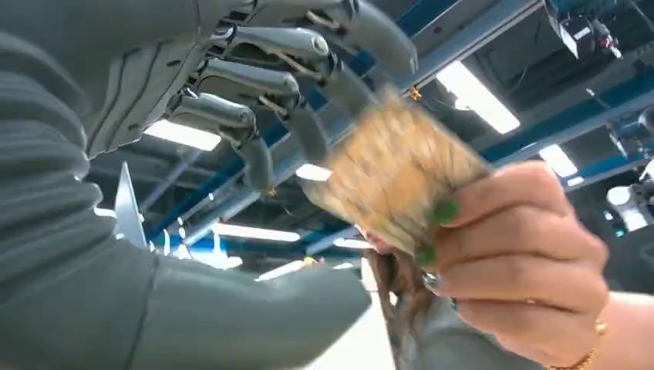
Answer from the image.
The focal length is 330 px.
Q: Please report the distance between the lens and pixel [376, 349]. Measure in meters.
A: 0.415 m.
